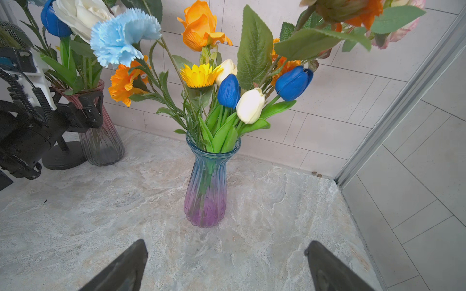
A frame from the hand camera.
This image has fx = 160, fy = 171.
- Would shifting the gripper slightly rightward, as seen by the camera, bring it nearer to the light blue carnation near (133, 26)? Return JSON.
- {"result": "no"}
- A puck slides from the light blue carnation horizontally toward the right border of the image. Will it go over the image's central vertical line? Return JSON.
- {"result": "yes"}
